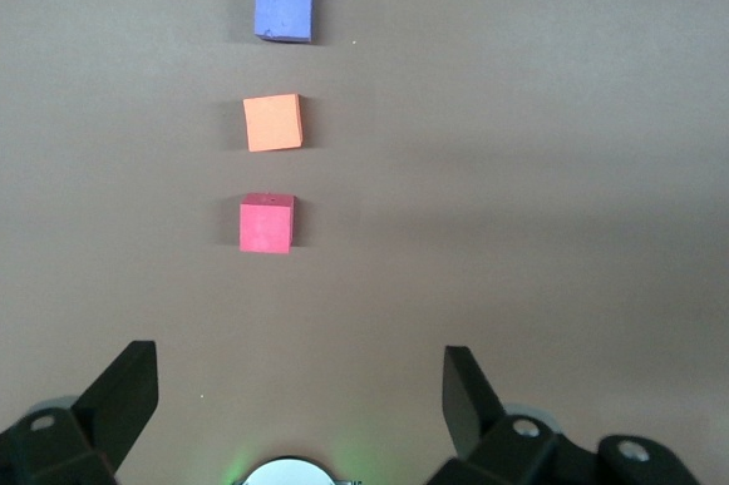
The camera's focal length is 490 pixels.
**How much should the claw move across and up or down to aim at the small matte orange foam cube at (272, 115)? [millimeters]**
left by 56 and up by 111

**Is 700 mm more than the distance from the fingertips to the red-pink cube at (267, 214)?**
Yes.

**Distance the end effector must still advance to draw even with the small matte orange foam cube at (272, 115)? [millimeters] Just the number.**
389

